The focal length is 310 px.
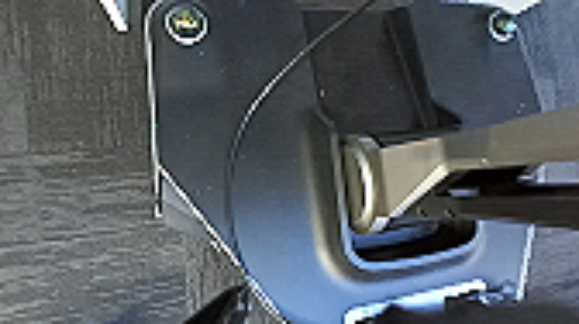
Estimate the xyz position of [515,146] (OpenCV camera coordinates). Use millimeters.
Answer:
(152, -16, 202)

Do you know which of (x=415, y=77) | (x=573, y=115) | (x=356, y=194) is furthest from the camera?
(x=415, y=77)

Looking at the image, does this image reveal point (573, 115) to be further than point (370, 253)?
No

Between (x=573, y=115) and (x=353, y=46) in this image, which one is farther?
(x=353, y=46)

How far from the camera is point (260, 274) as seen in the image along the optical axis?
15.15 inches

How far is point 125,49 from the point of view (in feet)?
2.166

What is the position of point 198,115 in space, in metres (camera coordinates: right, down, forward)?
(-0.115, -0.072, 0.406)

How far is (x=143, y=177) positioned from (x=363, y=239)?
0.467m

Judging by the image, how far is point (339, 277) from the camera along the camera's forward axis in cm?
39.9

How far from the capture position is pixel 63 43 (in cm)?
63.0

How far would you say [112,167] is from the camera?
0.638 metres

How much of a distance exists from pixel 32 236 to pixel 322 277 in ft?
1.870

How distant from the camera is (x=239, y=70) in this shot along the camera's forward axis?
1.417 ft

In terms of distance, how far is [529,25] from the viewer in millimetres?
938

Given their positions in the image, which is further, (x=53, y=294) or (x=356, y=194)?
(x=53, y=294)

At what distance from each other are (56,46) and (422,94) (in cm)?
71.4

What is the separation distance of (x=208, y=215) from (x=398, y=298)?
0.904 feet

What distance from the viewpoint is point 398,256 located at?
0.417m

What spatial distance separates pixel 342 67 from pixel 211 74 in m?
0.218

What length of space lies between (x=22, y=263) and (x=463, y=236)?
2.548 ft

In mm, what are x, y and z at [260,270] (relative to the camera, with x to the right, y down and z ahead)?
(-31, 125, 385)

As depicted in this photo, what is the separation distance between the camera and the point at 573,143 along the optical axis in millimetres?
168

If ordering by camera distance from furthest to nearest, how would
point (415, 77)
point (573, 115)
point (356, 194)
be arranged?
point (415, 77)
point (356, 194)
point (573, 115)
